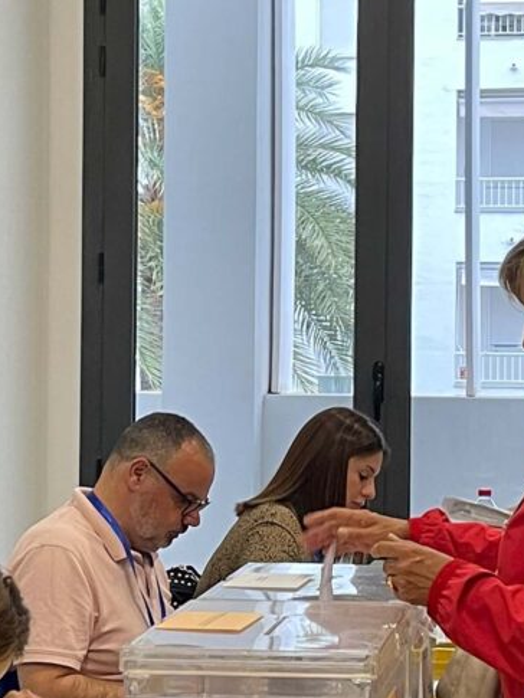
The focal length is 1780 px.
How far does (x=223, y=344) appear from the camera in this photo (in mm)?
5211

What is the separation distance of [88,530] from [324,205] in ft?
7.13

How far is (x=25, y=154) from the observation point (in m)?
5.02

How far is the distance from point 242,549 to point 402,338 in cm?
179

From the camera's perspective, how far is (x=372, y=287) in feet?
16.8

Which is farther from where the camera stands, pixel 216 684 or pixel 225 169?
pixel 225 169

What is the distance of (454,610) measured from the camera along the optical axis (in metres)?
2.23

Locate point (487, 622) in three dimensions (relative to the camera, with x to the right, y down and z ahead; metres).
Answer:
(0.28, 0.34, 2.21)

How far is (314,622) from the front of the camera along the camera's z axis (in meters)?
2.26

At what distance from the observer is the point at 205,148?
5.20 m

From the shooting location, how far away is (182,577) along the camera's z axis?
13.6ft

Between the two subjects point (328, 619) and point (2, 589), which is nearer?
point (2, 589)

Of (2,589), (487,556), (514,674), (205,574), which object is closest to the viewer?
(2,589)

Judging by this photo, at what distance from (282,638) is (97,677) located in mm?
1026

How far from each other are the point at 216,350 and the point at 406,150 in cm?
80

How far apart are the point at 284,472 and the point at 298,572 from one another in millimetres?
963

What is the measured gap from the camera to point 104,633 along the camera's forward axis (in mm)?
3095

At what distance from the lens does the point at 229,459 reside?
5191mm

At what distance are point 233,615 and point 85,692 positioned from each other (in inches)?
30.9

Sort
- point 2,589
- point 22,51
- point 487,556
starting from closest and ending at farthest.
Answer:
1. point 2,589
2. point 487,556
3. point 22,51

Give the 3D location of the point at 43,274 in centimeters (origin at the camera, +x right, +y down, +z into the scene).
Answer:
(-64, -22, 521)

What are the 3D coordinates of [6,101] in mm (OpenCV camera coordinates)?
(-697, -675, 4852)

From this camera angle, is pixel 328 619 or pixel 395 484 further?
pixel 395 484
